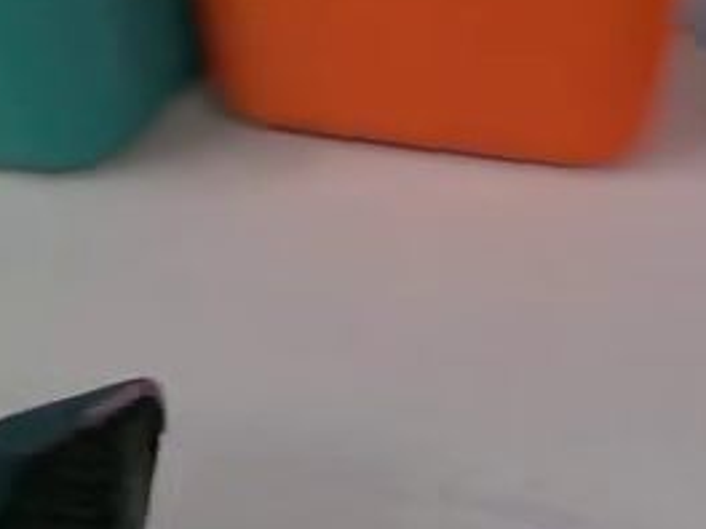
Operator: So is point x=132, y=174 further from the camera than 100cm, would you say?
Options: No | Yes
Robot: No
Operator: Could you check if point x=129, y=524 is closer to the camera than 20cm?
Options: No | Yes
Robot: Yes
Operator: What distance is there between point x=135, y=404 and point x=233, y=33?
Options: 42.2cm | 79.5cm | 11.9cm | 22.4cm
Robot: 42.2cm
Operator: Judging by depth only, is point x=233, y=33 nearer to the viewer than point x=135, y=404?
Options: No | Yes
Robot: No
